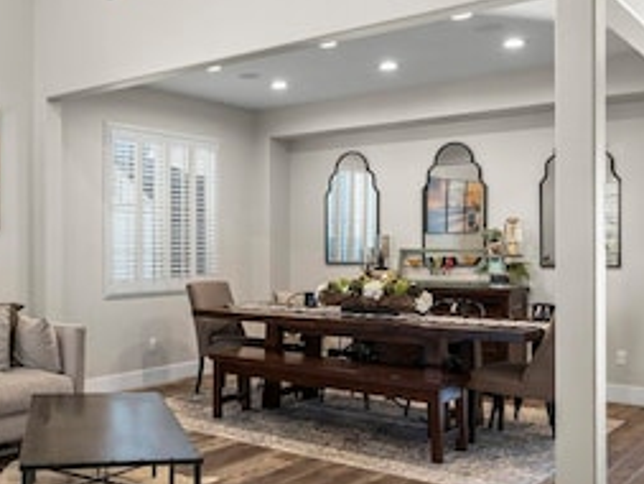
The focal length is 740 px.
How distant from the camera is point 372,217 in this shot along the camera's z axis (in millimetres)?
7660

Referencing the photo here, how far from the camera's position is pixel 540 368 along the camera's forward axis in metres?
4.54

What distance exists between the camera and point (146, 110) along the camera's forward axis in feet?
21.7

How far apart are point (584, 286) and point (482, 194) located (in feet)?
12.2

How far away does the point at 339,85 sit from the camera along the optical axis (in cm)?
685

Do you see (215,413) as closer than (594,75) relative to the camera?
No

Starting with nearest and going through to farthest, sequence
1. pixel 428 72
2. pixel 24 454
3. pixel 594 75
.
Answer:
pixel 24 454, pixel 594 75, pixel 428 72

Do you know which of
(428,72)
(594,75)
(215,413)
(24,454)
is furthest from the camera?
(428,72)

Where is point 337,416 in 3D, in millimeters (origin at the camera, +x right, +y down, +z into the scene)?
(65, 1264, 5484)

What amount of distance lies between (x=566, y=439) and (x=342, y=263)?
14.6 feet

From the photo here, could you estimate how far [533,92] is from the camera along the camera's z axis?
6.44 m

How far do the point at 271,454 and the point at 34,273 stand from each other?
242 centimetres

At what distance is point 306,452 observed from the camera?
4551 mm

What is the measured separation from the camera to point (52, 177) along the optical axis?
5453 millimetres

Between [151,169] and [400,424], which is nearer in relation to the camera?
[400,424]

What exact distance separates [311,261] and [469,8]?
15.3ft

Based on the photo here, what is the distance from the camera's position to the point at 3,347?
4342 mm

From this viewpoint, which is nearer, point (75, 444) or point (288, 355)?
point (75, 444)

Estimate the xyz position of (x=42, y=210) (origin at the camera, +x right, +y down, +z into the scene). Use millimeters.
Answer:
(-2180, -245, 5431)

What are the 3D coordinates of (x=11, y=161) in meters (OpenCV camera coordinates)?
(-2.40, -0.62, 5.36)

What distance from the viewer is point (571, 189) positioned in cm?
345

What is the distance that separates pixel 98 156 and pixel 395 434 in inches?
130

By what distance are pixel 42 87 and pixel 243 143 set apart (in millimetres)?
2762
